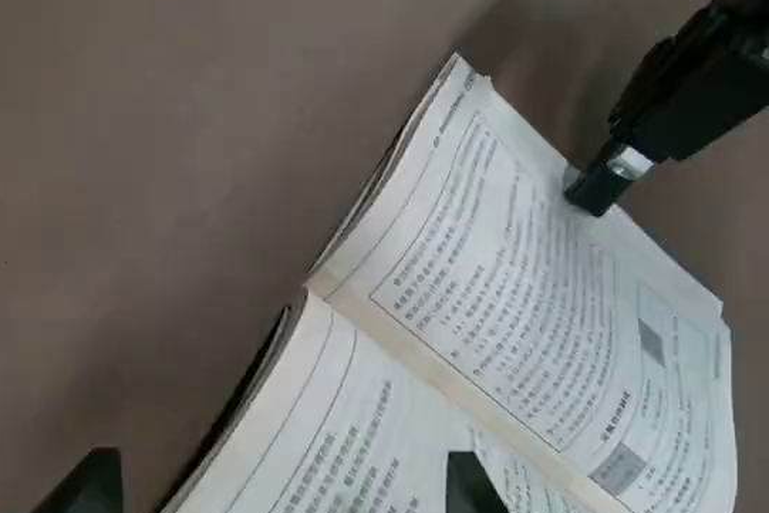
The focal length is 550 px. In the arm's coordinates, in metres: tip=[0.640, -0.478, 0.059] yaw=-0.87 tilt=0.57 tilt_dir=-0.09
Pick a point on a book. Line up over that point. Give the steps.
Book: at (486, 319)
Where the gripper would land: (266, 456)
Offset right in the picture: about 0.103 m
Offset up in the picture: about 0.054 m
Picture right, in the arm's axes = (cos(yaw), sin(yaw)) = (cos(-0.87), sin(-0.87)) = (0.645, -0.764)
Picture up, in the arm's axes = (-sin(yaw), cos(yaw)) = (0.764, 0.645)
Move = offset right * picture right + offset up * picture up = 0.103 * (0.645, -0.764) + 0.054 * (0.764, 0.645) = (0.108, -0.044) m
Goal = tip + move = (0.640, -0.478) + (0.108, -0.044) = (0.748, -0.522) m
Distance to move = sqrt(0.108^2 + (-0.044)^2) = 0.117 m
Lined up already (within 0.02 m)? 0.117 >= 0.02, so no
